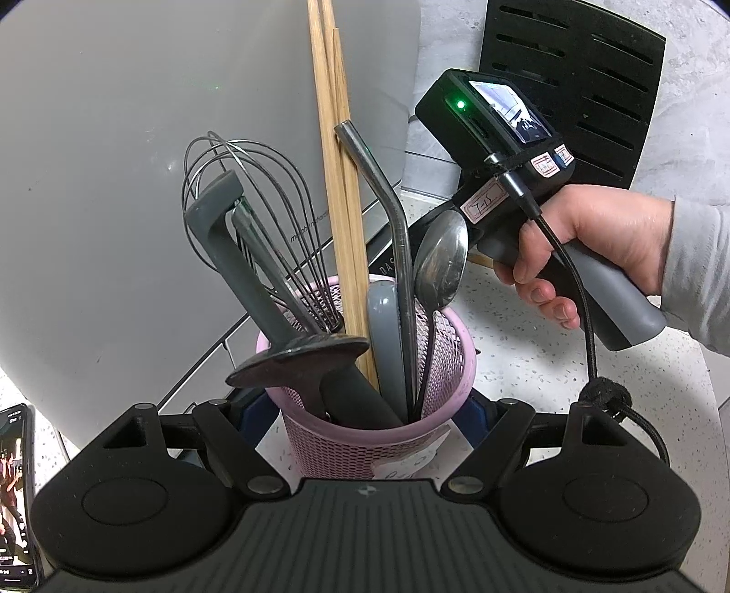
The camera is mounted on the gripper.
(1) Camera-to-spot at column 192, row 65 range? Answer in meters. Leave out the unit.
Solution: 0.088
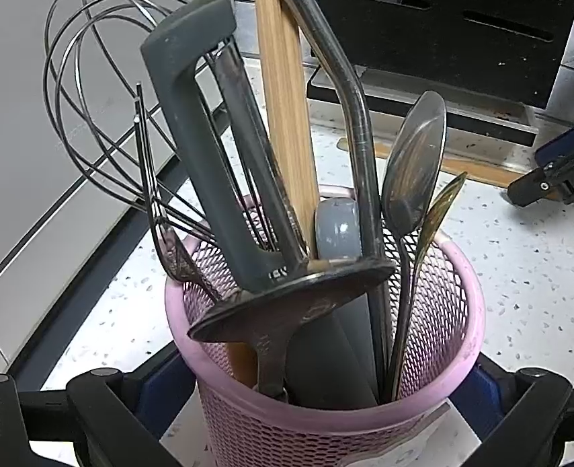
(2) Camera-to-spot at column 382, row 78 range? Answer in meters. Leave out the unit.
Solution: 0.328
